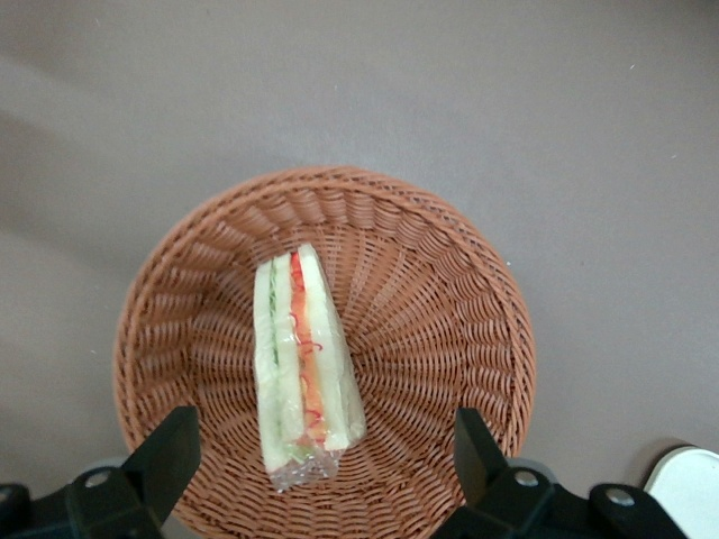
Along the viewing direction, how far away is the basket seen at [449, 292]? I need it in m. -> approx. 0.342 meters
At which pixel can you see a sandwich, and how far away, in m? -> [301, 359], 0.255 meters
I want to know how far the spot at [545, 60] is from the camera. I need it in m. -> approx. 0.339 meters
